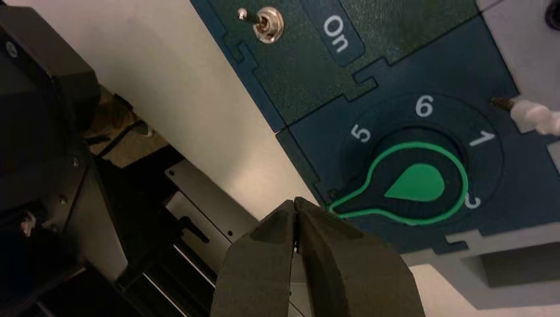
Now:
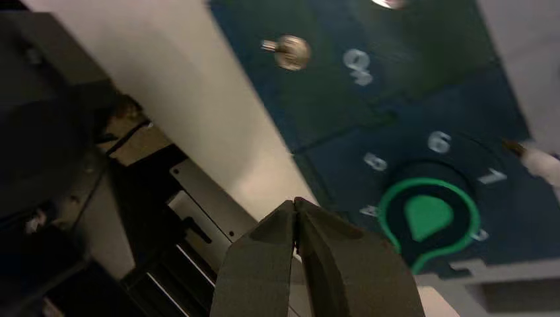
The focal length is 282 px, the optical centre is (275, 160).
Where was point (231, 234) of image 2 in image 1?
[230, 233]
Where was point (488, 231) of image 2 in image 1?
[481, 197]
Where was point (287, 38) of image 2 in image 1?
[261, 9]
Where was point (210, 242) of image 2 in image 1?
[207, 241]
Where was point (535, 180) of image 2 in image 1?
[527, 136]
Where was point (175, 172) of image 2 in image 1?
[171, 173]
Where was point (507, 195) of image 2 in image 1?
[498, 157]
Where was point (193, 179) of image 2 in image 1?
[188, 179]
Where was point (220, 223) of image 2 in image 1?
[218, 223]
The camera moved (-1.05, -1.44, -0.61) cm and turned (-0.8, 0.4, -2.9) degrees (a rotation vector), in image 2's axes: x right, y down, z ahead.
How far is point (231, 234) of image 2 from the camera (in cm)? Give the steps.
Match in image 1: (230, 233)
Lens distortion: small
Corrected for the turn = (230, 233) rotated by (0.8, -0.4, 2.9) degrees = (225, 226)
Shift in y = 226 - 234 = -8 px, too small to triangulate
Depth ≈ 48.6 cm
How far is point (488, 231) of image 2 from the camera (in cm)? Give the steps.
Match in image 1: (481, 197)
Lens distortion: small
Corrected for the turn = (481, 197) rotated by (0.8, -0.4, 2.9) degrees = (476, 203)
Shift in y = 203 - 231 = -28 px
Pixels from centre = 203 - 160 = 43 px
Depth = (focal length × move down - pixels from centre × move ahead) / shift = (282 × (-1.44) - 43 × (-0.61)) / (-28) = (-406.08 - (-26.23)) / (-28) = -379.85 / (-28) = 13.6 cm
